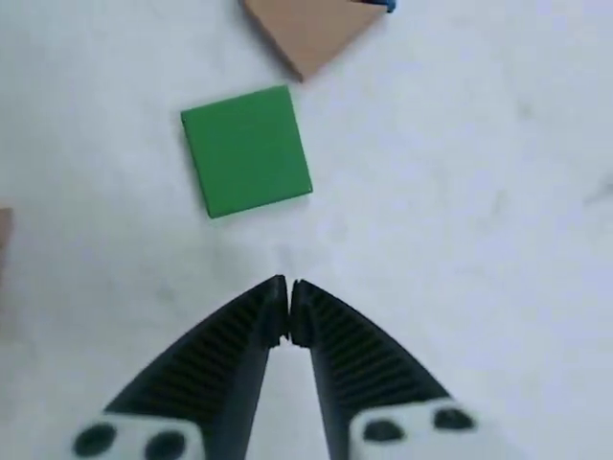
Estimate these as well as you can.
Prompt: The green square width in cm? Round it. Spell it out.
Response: Four centimetres.

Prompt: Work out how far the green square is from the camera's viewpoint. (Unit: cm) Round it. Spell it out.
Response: Fourteen centimetres.

